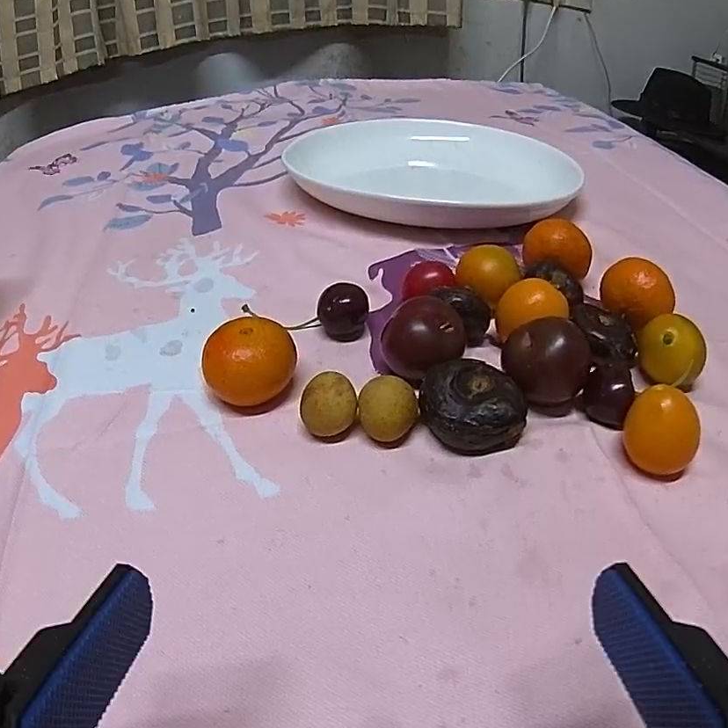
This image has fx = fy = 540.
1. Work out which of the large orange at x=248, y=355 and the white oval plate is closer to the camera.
The large orange.
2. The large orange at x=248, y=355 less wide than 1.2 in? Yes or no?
No.
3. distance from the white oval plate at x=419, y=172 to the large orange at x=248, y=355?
12.7 in.
